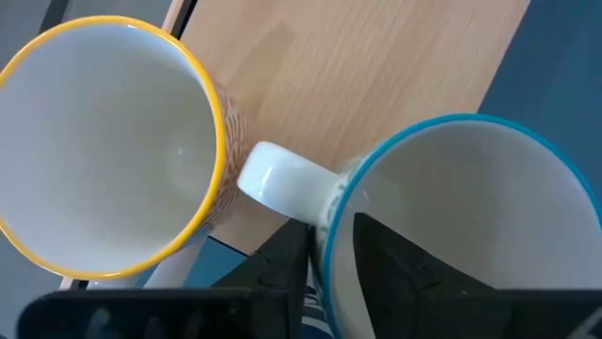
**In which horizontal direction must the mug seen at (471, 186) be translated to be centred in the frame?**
left

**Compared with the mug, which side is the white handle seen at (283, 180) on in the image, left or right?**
left

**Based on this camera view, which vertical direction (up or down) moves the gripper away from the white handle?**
down

